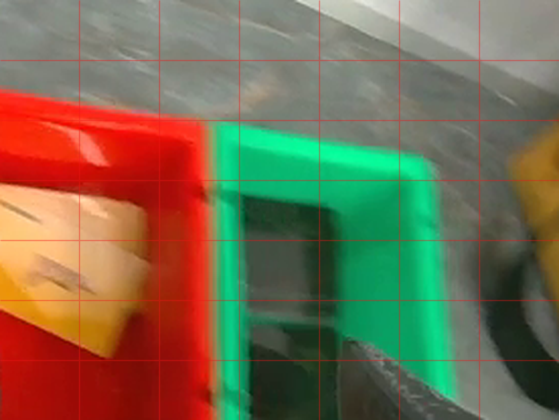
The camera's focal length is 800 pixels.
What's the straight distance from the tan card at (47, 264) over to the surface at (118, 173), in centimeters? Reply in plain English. 5.6 cm or so.
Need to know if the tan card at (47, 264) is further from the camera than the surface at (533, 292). No.
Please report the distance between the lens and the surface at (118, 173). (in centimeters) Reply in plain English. Estimated at 37.9 cm.
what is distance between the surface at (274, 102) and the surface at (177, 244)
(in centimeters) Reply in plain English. Close to 15.4 cm.
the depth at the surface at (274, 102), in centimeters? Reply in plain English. The camera is 48.7 cm from the surface at (274, 102).
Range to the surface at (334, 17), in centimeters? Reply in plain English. Looks like 53.0 cm.
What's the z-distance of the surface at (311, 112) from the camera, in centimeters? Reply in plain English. 49.7 cm, roughly.
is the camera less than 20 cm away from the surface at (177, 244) No.
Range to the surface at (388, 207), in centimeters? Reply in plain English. 42.6 cm from the camera.
